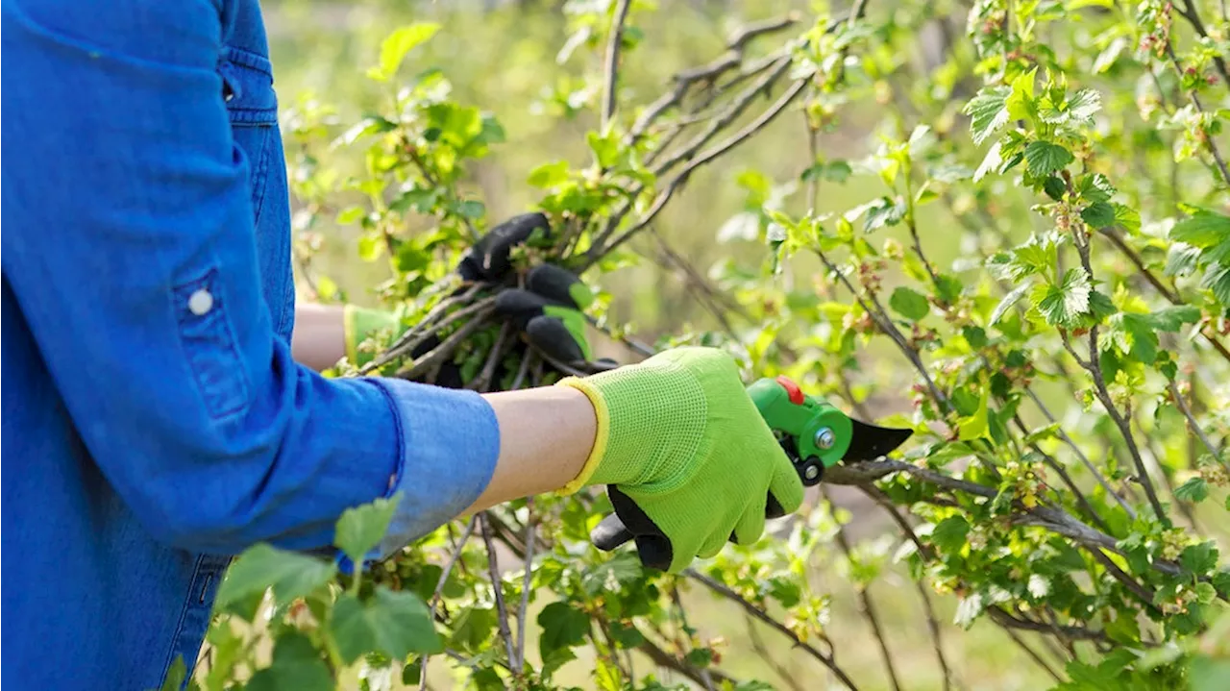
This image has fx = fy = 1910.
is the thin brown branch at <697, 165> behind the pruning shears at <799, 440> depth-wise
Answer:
yes
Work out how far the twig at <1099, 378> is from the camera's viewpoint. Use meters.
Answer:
1.129
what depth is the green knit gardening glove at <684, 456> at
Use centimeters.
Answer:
107.9
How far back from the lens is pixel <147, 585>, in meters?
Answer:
1.014
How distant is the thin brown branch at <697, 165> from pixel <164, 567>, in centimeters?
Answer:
53.6
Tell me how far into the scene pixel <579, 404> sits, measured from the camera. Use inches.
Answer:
40.7
